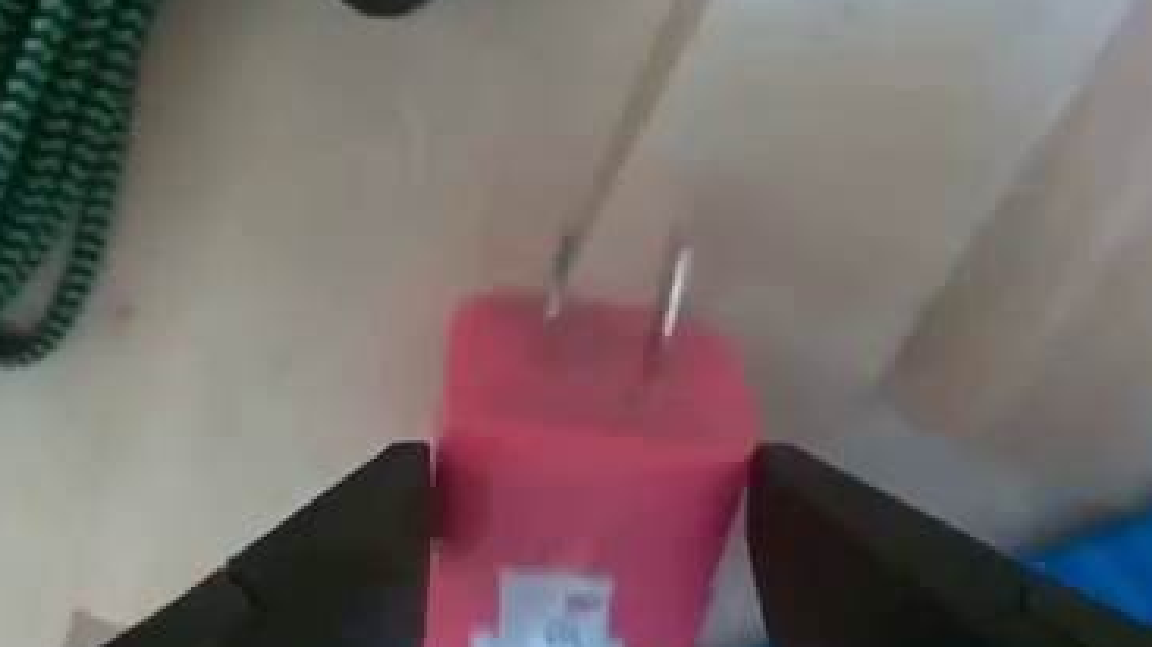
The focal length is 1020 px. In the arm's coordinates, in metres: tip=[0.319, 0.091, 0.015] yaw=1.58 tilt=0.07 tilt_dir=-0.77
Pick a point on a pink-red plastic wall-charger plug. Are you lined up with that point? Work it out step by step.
Pink-red plastic wall-charger plug: at (585, 504)
Going straight down, the gripper lands at: (594, 481)
Offset right in the picture: about -0.002 m
Offset up in the picture: about 0.003 m
Picture right, in the arm's axes = (cos(yaw), sin(yaw)) = (cos(1.58), sin(1.58)) = (-0.009, 1.000)
Picture up, in the arm's axes = (-sin(yaw), cos(yaw)) = (-1.000, -0.009)
Move = offset right * picture right + offset up * picture up = -0.002 * (-0.009, 1.000) + 0.003 * (-1.000, -0.009) = (-0.003, -0.002) m
New position = tip + move = (0.319, 0.091) + (-0.003, -0.002) = (0.316, 0.089) m
Length of the move = sqrt((-0.003)^2 + (-0.002)^2) = 0.004 m
Lined up (within 0.02 m)? 0.004 < 0.02, so yes
